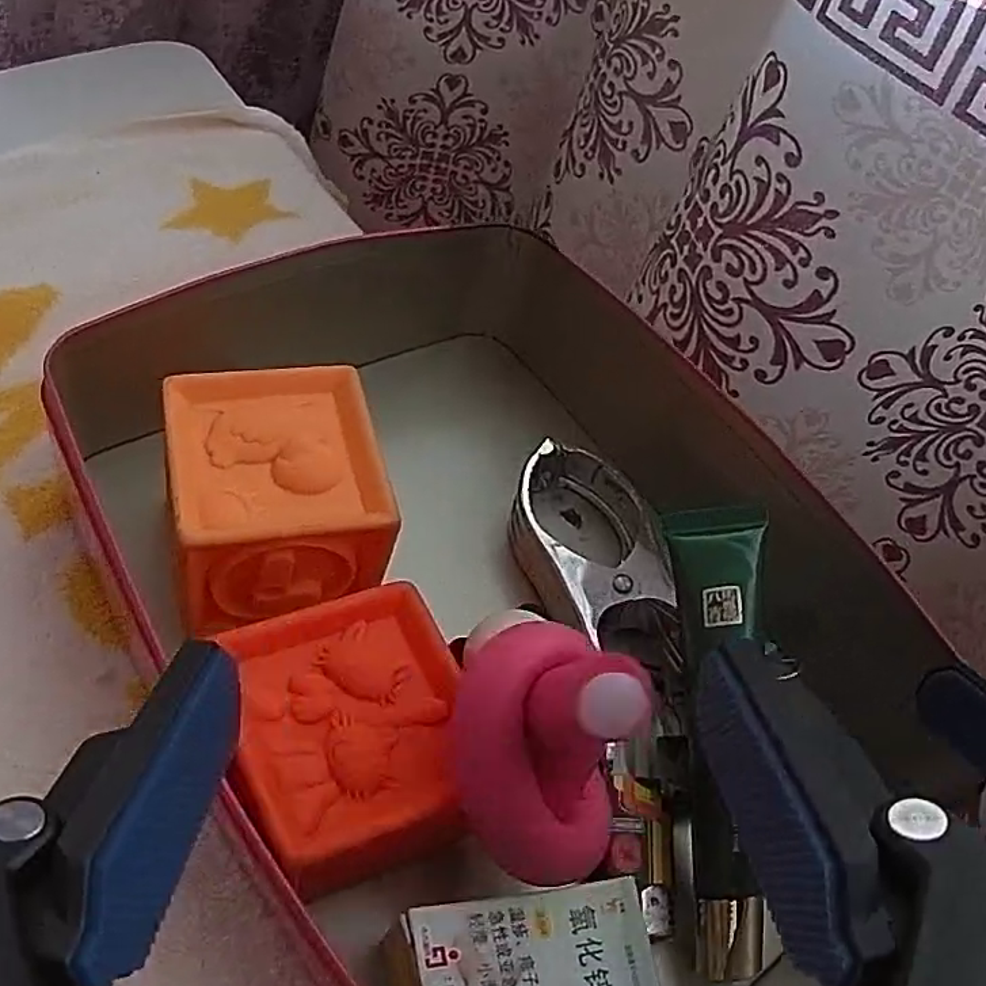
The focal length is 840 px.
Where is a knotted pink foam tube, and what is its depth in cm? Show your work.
Location: (535, 719)
Endpoints: (448, 722), (601, 772)
Span in the image = √((601 - 448)² + (772 - 722)²) = 161 px
Actual span ≈ 3.1 cm
Depth = focal length · actual span / span in the image = 840 · 3.1 / 161 = 16.2 cm
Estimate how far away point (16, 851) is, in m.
0.067
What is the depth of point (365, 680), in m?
0.172
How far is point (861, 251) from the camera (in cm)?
24.2
